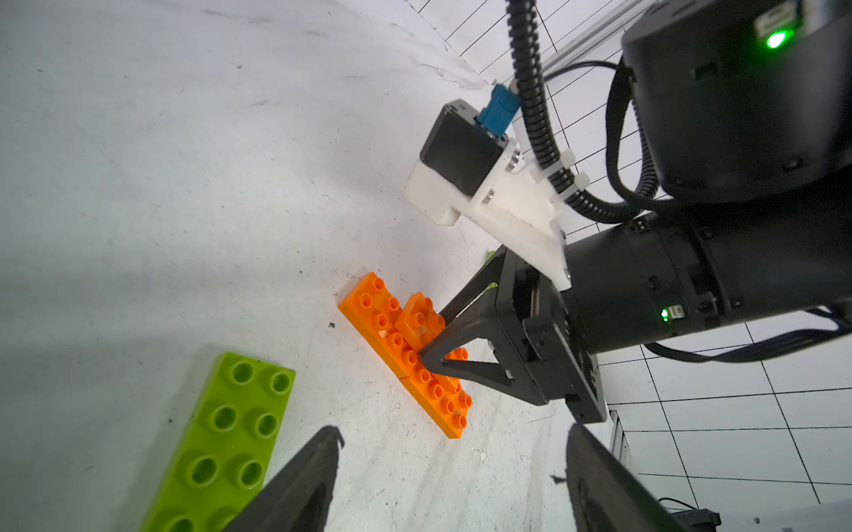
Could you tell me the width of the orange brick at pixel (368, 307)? 1.1 inches
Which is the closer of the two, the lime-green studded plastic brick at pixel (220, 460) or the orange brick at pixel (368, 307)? the lime-green studded plastic brick
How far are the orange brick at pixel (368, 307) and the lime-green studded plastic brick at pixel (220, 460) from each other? 3.7 inches
